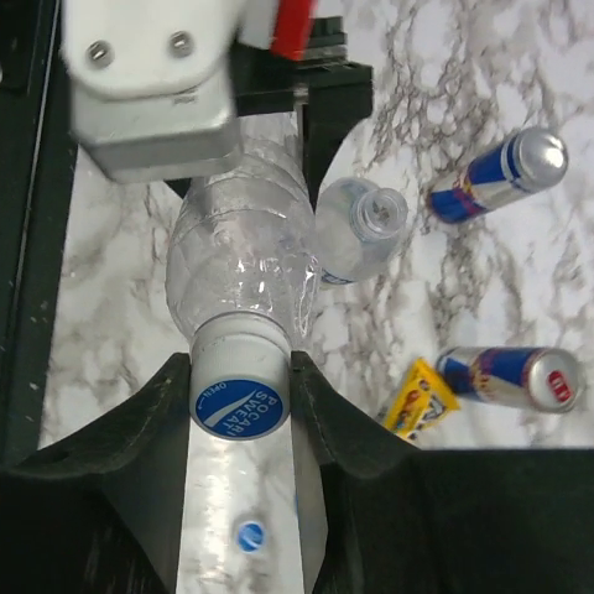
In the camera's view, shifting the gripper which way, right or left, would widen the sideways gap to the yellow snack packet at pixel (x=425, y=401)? left
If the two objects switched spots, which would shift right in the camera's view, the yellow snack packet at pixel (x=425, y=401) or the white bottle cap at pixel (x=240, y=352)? the white bottle cap
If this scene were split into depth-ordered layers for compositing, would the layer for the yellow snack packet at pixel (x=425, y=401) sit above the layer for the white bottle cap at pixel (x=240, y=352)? no
